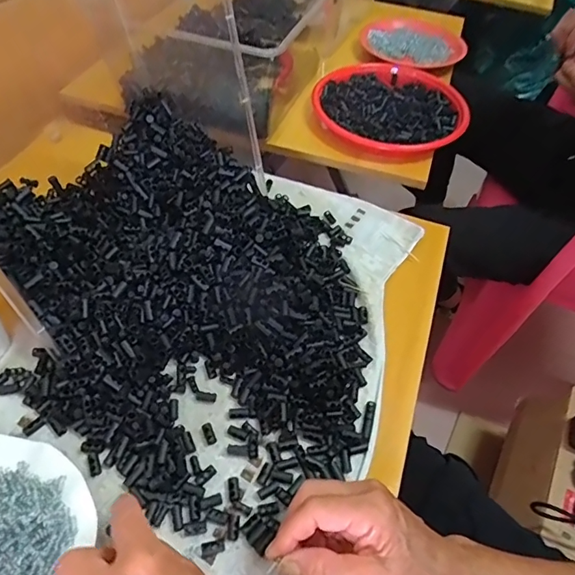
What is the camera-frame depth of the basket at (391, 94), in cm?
74.8
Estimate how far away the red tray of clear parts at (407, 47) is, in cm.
90.2
